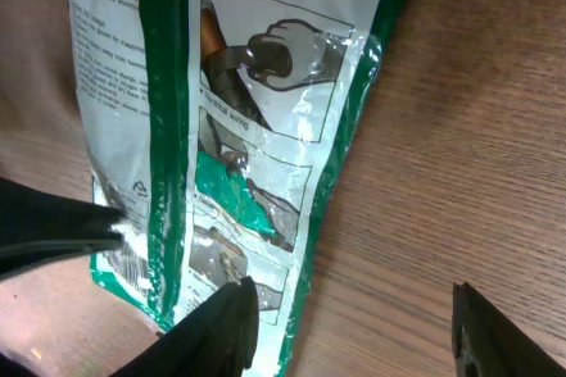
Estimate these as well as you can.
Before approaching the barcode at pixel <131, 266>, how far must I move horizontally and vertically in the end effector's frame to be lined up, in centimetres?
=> It's 11.5 centimetres to the left and 7.5 centimetres down in the gripper's frame.
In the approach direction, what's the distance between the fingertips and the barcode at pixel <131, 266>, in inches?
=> About 4.1 inches along the axis.
